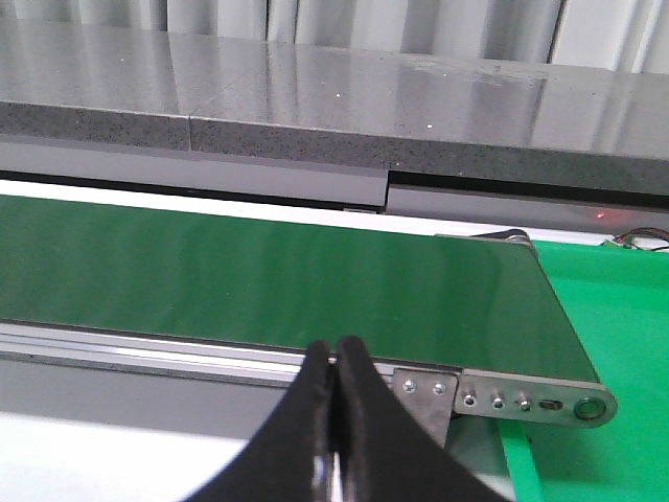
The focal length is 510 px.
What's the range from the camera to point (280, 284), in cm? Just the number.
33.0
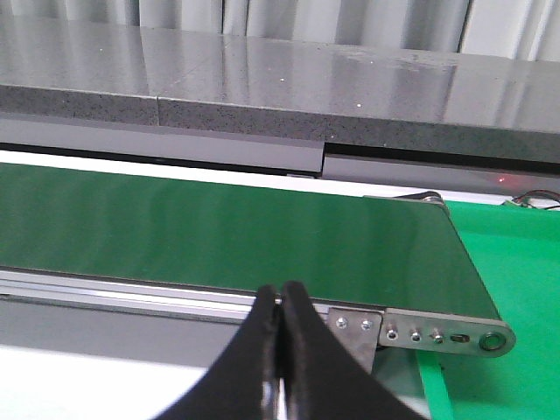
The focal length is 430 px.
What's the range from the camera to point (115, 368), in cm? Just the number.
30.4
